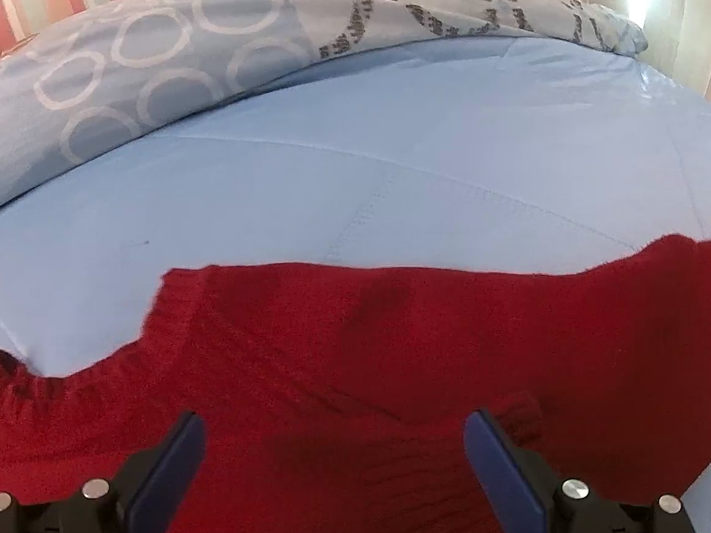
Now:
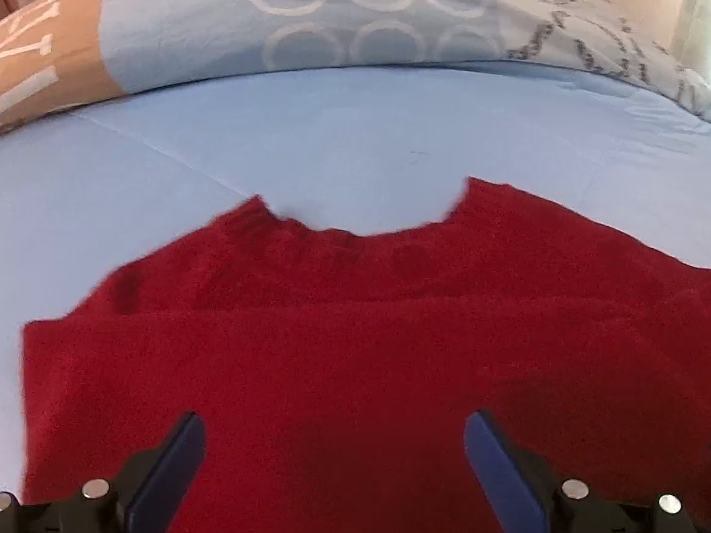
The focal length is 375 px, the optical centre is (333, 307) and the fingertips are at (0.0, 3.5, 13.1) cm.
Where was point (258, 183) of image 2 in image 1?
[21, 322]
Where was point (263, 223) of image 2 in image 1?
[0, 379]
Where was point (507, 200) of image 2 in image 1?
[199, 293]
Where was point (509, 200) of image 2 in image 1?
[202, 291]
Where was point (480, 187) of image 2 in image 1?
[172, 283]
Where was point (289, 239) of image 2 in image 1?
[11, 395]
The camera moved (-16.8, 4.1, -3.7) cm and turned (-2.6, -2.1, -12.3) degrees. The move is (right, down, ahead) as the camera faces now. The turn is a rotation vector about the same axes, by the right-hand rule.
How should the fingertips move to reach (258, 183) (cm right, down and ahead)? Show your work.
Same point in image 1: (21, 322)
Lens distortion: too large to triangulate
Estimated depth ≈ 25.4 cm
Right of the camera ≈ -5.3 cm
Down from the camera ≈ -8.9 cm
Offset = (right, down, depth) - fingertips = (-5.3, -8.9, 25.4) - (0.0, 3.5, 13.1) = (-5.3, -12.4, 12.3) cm
Between the fingers? no
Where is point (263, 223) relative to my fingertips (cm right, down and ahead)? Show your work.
Same point in image 1: (0, 379)
Lens distortion: too large to triangulate
Estimated depth ≈ 20.9 cm
Right of the camera ≈ -4.0 cm
Down from the camera ≈ -4.8 cm
Offset = (right, down, depth) - fingertips = (-4.0, -4.8, 20.9) - (0.0, 3.5, 13.1) = (-4.0, -8.3, 7.8) cm
Between the fingers? no
